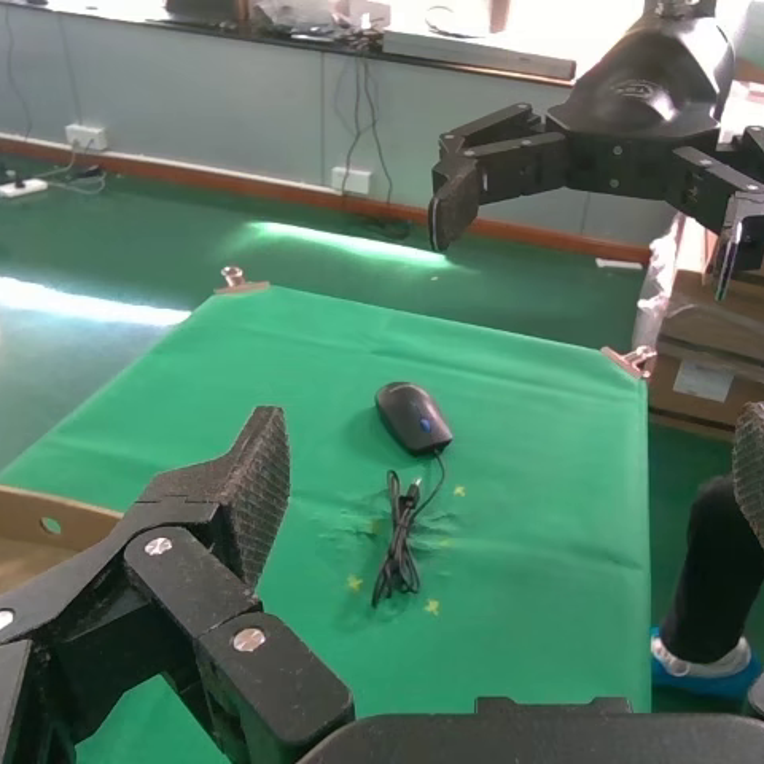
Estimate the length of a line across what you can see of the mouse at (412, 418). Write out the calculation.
Real size ≈ 5.8 cm
Opposite edges: (390, 432), (437, 404)
Size in the image = √((437 - 390)² + (432 - 404)²) = 55 px
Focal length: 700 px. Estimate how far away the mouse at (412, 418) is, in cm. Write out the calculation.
Distance from the camera = focal length · real size / size in the image = 700 · 5.8 / 55 = 73.8 cm
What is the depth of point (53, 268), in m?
2.61
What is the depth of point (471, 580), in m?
0.58
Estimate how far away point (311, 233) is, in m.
3.09
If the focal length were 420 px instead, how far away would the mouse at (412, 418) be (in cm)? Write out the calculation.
Distance from the camera = focal length · real size / size in the image = 420 · 5.8 / 55 = 44.3 cm
